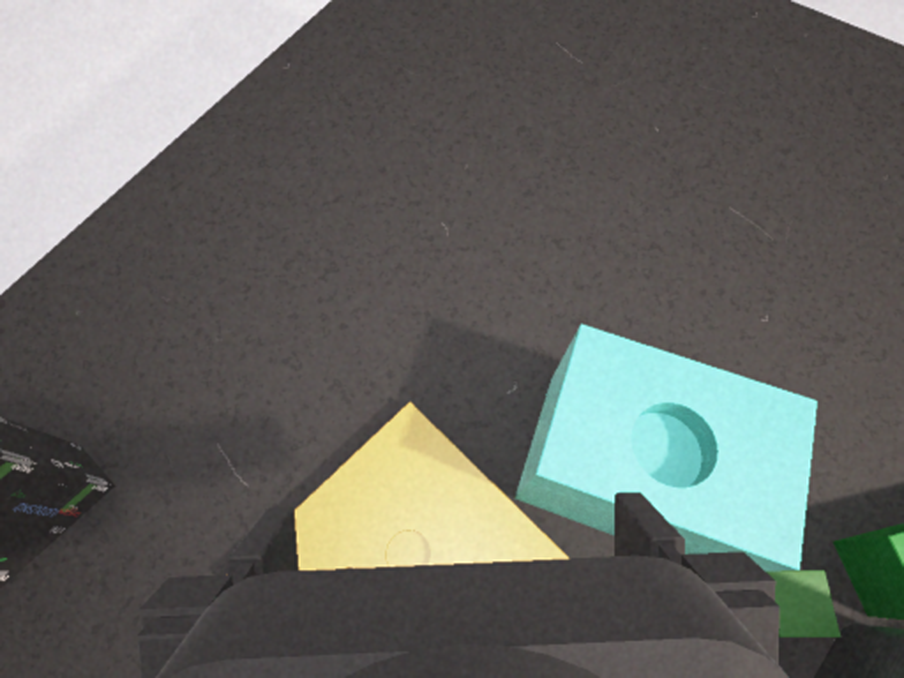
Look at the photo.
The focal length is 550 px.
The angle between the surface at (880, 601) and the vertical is 0 deg.
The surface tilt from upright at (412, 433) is 90 deg.
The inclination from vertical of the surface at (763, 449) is 90 deg.
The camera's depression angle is 67 deg.
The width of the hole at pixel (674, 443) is 3 cm.
